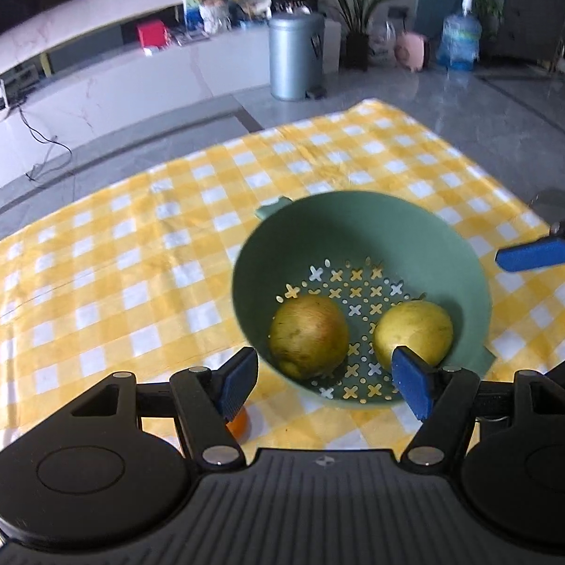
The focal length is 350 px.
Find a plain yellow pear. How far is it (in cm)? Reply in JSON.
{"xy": [416, 330], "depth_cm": 25.3}
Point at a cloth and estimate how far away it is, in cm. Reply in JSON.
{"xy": [111, 262], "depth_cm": 35.4}
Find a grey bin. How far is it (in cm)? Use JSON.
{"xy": [295, 54], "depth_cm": 131.0}
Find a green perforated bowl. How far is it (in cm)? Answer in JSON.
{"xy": [436, 248], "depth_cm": 30.9}
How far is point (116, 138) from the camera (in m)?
1.284
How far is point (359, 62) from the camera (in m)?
1.750
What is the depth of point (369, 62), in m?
1.806
